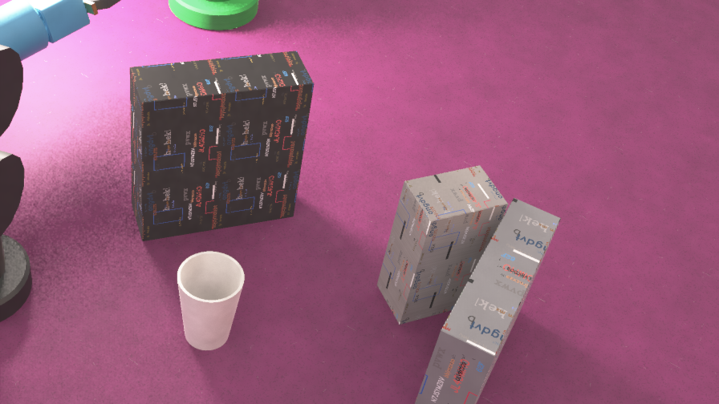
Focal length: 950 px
Camera-to-cup @ (209, 284) range in centimeters? A rough figure will do. Number only. -> 105
Please compute the straight-line distance between the box @ (488, 307) and the cup @ (209, 284). (in centimeters) A rough figure will do. Number only. -> 31
What's the camera's distance to the box @ (488, 307) in centimeters? A rough figure will do. Number only. -> 94
Answer this for the image: the spot at pixel (398, 287) closer to the camera than the spot at pixel (353, 62)? -> yes
I'm trying to figure out if the spot at pixel (228, 103) or the spot at pixel (524, 188) is closer to the camera. Which? -> spot at pixel (228, 103)
